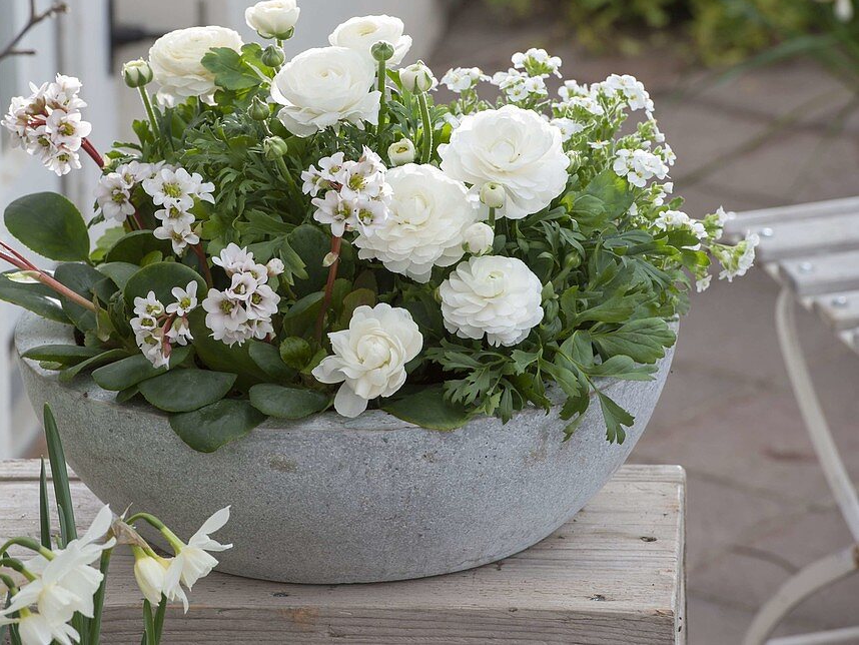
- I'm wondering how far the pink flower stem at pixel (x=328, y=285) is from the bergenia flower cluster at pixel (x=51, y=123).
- ~18.7 cm.
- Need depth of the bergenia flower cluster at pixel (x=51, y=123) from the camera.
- ~115.5 cm.
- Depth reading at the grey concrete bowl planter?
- ~115.1 cm.
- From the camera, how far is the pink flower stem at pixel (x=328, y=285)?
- ~115.5 cm.
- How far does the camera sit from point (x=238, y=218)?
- ~118.5 cm.
